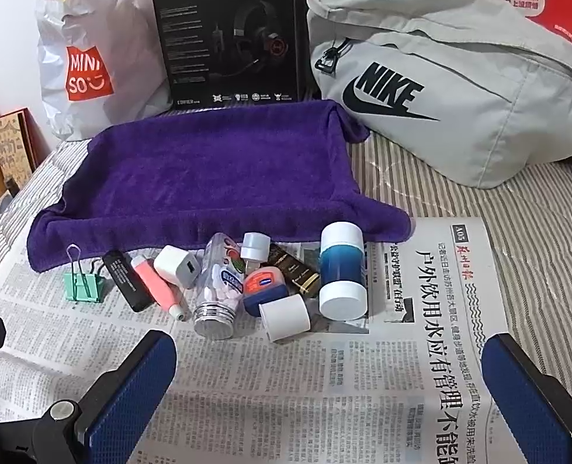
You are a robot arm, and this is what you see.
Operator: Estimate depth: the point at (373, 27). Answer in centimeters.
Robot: Roughly 39 centimeters.
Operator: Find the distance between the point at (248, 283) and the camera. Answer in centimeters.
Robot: About 29 centimeters from the camera.
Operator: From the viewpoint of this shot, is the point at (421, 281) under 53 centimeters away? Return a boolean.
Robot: true
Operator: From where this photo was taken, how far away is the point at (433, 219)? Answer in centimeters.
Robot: Its depth is about 32 centimeters.
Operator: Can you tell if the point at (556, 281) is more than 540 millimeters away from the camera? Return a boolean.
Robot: false
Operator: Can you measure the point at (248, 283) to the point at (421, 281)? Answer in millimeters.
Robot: It comes to 144 millimeters.
